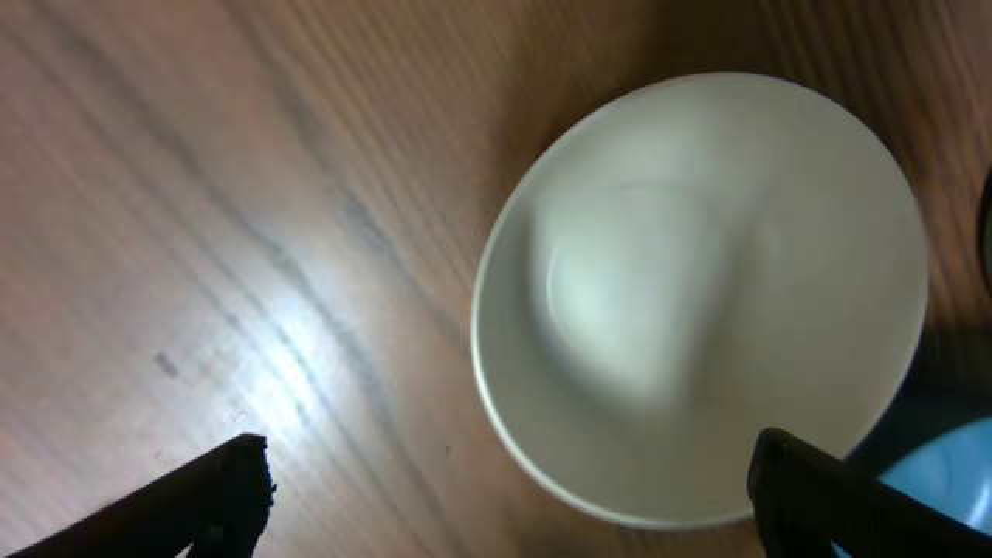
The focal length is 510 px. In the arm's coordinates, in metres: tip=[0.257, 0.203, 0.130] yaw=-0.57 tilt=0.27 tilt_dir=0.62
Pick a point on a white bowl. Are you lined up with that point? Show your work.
White bowl: pixel (701, 299)
Spot straight below the gripper: (472, 328)
Offset right in the image ≈ 0.114 m
Offset up in the image ≈ -0.007 m (as if seen from straight overhead; perspective puts the point's pixel above the landing spot)
Image right, in the arm's axes = (cos(yaw), sin(yaw)) = (cos(-0.57), sin(-0.57)) = (0.842, -0.540)
Image up, in the arm's axes = (-sin(yaw), cos(yaw)) = (0.540, 0.842)
Move = offset right × image right + offset up × image up = 0.114 × (0.842, -0.540) + (-0.007) × (0.540, 0.842) = (0.092, -0.067) m
Goal = tip + move = (0.257, 0.203) + (0.092, -0.067) = (0.349, 0.136) m
Distance to move = √(0.092² + (-0.067)²) = 0.114 m
Lined up (within 0.02 m)? 0.114 ≥ 0.02, so no
